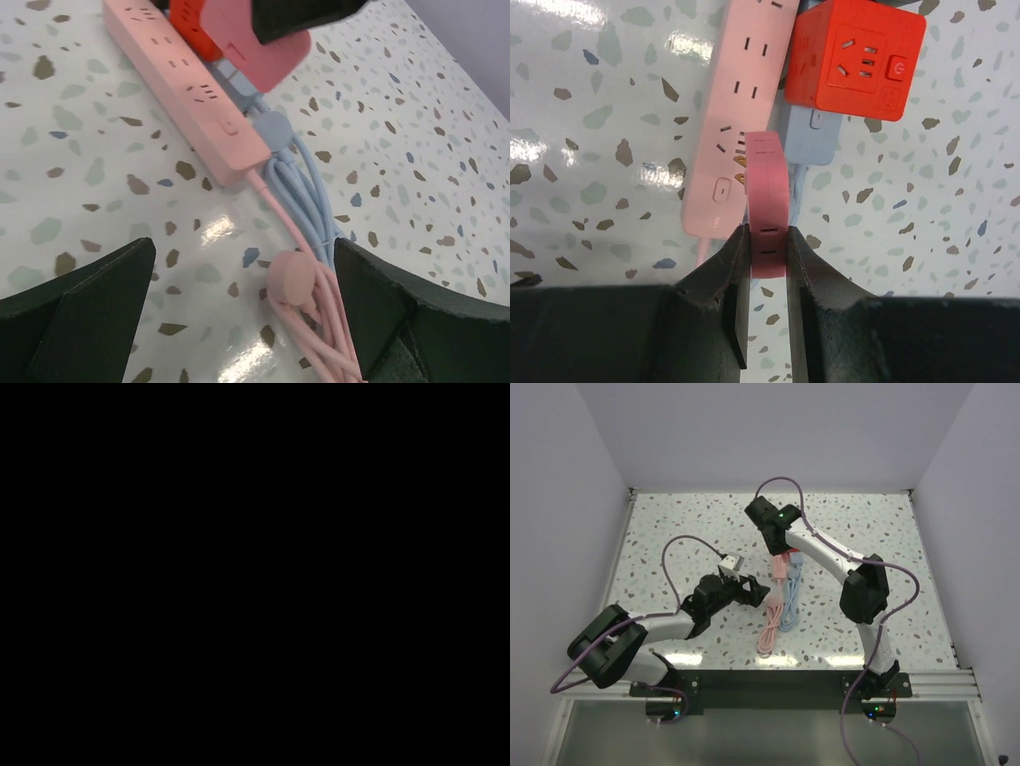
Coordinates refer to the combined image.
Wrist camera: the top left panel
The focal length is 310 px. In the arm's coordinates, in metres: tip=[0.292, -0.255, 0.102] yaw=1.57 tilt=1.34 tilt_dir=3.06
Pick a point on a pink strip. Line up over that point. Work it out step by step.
Pink strip: at (191, 88)
Going straight down, the gripper lands at: (202, 284)
Error right in the image ≈ -0.030 m
Error up in the image ≈ 0.142 m
Image right, in the arm's axes = (cos(yaw), sin(yaw)) = (cos(1.57), sin(1.57)) = (0.001, 1.000)
Image up, in the arm's axes = (-sin(yaw), cos(yaw)) = (-1.000, 0.001)
Move = error right × image right + error up × image up = -0.030 × (0.001, 1.000) + 0.142 × (-1.000, 0.001) = (-0.142, -0.030) m
Goal = tip + move = (0.292, -0.255) + (-0.142, -0.030) = (0.150, -0.285) m
Length of the move = √((-0.142)² + (-0.030)²) = 0.145 m
Already lined up (within 0.02 m)? 0.145 ≥ 0.02, so no
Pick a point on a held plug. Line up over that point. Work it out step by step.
Held plug: at (259, 52)
Going straight down, the gripper lands at: (202, 284)
Error right in the image ≈ 0.001 m
Error up in the image ≈ 0.116 m
Image right, in the arm's axes = (cos(yaw), sin(yaw)) = (cos(1.57), sin(1.57)) = (0.001, 1.000)
Image up, in the arm's axes = (-sin(yaw), cos(yaw)) = (-1.000, 0.001)
Move = error right × image right + error up × image up = 0.001 × (0.001, 1.000) + 0.116 × (-1.000, 0.001) = (-0.116, 0.001) m
Goal = tip + move = (0.292, -0.255) + (-0.116, 0.001) = (0.176, -0.254) m
Length of the move = √((-0.116)² + 0.001²) = 0.116 m
Already lined up (within 0.02 m)? 0.116 ≥ 0.02, so no
